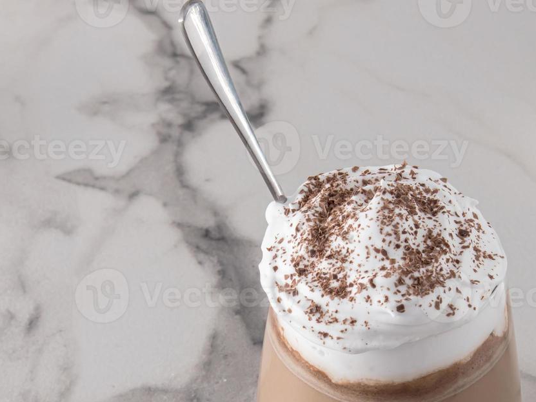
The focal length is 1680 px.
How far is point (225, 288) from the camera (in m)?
0.71
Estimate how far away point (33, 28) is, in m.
0.84
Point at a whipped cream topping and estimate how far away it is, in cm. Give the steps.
Position in the image: (377, 261)
Endpoints: (259, 272), (502, 250)
Apparent span = sqrt((502 - 259)**2 + (272 - 250)**2) = 244 px
Actual span ~ 7.9 cm
Distance from the camera = focal length * actual span / apparent span = 1680 * 7.9 / 244 = 54.4 cm
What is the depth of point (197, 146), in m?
0.77
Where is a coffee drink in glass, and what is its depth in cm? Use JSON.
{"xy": [386, 366], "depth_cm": 54.2}
